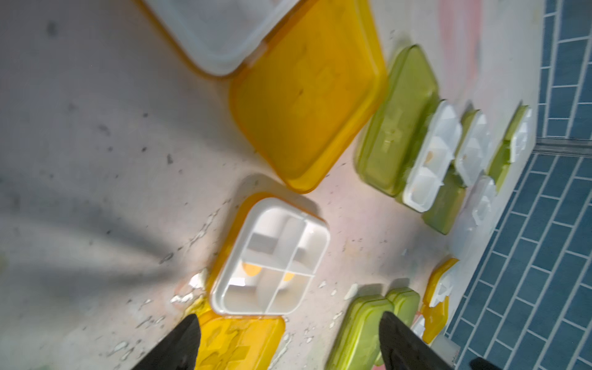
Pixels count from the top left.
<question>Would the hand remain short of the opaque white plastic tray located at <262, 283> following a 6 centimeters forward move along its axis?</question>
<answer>no</answer>
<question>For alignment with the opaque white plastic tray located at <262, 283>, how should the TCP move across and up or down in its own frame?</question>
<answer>left: 0.018 meters, down: 0.022 meters</answer>
